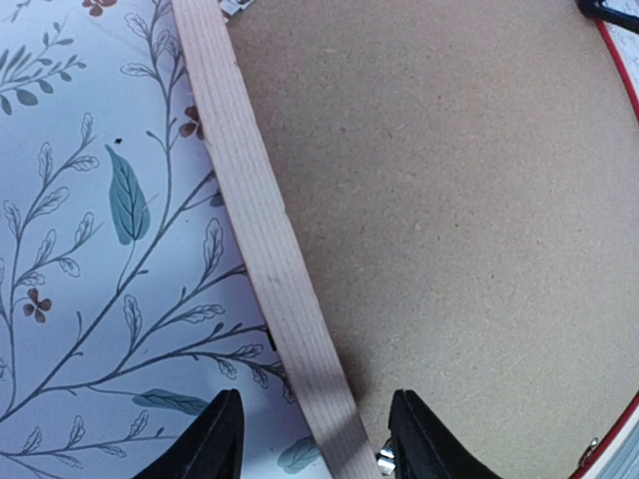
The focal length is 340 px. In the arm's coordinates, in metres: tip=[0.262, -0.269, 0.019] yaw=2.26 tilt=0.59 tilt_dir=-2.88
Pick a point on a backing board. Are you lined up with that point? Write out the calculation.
Backing board: pixel (449, 200)
Going straight down, the gripper lands at: (316, 406)
Gap right in the picture ≈ 0.055 m
Gap up in the picture ≈ 0.068 m
Picture right, in the arm's axes = (cos(yaw), sin(yaw)) = (cos(2.26), sin(2.26)) = (-0.636, 0.772)
Picture up, in the arm's axes = (-sin(yaw), cos(yaw)) = (-0.772, -0.636)
Move = gap right × picture right + gap up × picture up = 0.055 × (-0.636, 0.772) + 0.068 × (-0.772, -0.636) = (-0.087, -0.001) m
Target = tip + move = (0.262, -0.269) + (-0.087, -0.001) = (0.175, -0.270) m
Distance to move = √((-0.087)² + (-0.001)²) = 0.087 m
Lined up (within 0.02 m)? 0.087 ≥ 0.02, so no
